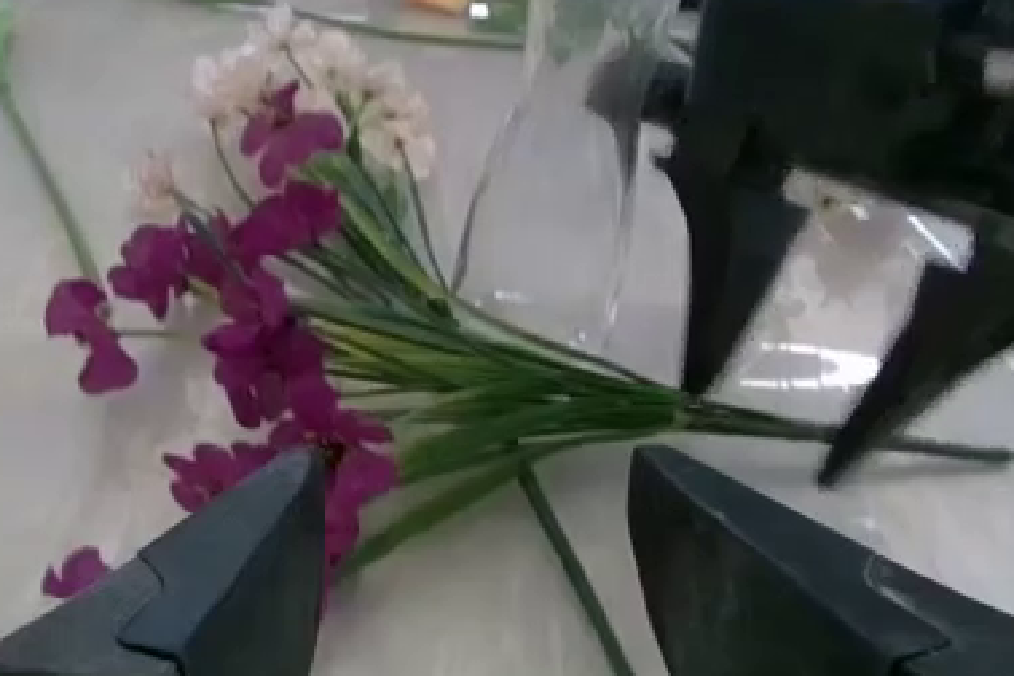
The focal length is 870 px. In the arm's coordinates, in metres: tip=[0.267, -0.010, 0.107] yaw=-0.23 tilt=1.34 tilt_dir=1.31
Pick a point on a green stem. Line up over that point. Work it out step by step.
Green stem: pixel (529, 476)
Spot straight below the gripper: below the picture
Error right in the picture ≈ 0.044 m
Error up in the picture ≈ 0.121 m
Picture right, in the arm's axes = (cos(yaw), sin(yaw)) = (cos(-0.23), sin(-0.23)) = (0.974, -0.228)
Picture up, in the arm's axes = (-sin(yaw), cos(yaw)) = (0.228, 0.974)
Move = error right * picture right + error up * picture up = 0.044 * (0.974, -0.228) + 0.121 * (0.228, 0.974) = (0.070, 0.108) m
Goal = tip + move = (0.267, -0.010) + (0.070, 0.108) = (0.337, 0.098) m
Length of the move = sqrt(0.070^2 + 0.108^2) = 0.129 m
Already lined up (within 0.02 m)? 0.129 >= 0.02, so no
